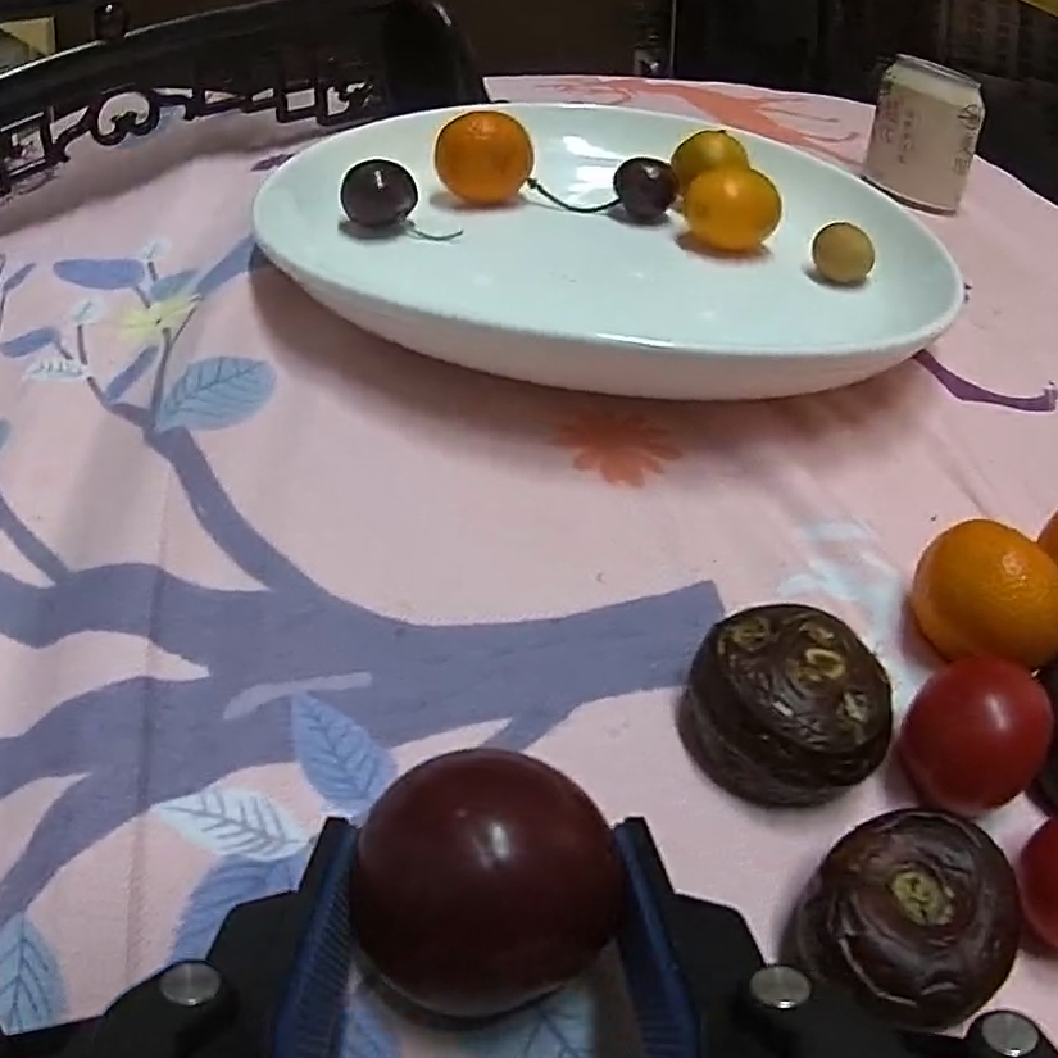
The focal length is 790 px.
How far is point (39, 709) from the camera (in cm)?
14.5
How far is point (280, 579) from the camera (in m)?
0.168
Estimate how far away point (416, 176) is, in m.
0.301
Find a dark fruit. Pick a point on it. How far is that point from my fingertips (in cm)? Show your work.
Where the fingertips would meet: pixel (479, 840), depth ≈ 13.1 cm
Dark fruit: pixel (484, 866), depth ≈ 9.7 cm
Ahead = object depth − fingertip depth = 9.7 − 13.1 = -3.4 cm
Right of the fingertips ≈ 0.1 cm
Down from the fingertips ≈ -0.6 cm
Total distance = √(ahead² + right² + down²) = √((-3.4)² + 0.1² + (-0.6)²) = 3.5 cm
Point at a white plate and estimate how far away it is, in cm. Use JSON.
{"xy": [541, 293], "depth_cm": 24.7}
